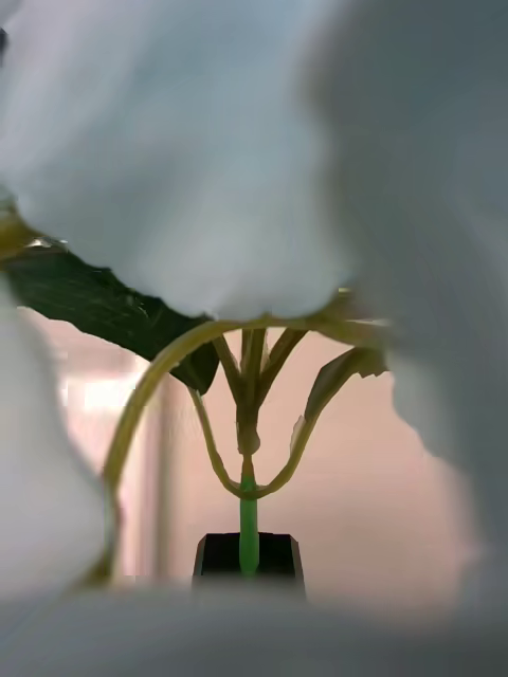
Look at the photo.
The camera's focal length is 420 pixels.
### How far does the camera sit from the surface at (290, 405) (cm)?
Looks like 32.5 cm.

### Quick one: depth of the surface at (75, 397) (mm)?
It's roughly 333 mm from the lens.

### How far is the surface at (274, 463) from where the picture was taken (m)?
0.307 m.

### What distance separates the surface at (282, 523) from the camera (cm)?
Maybe 28.9 cm.

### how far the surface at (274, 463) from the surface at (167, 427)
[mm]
Around 87 mm, point to point.

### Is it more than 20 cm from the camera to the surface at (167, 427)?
yep

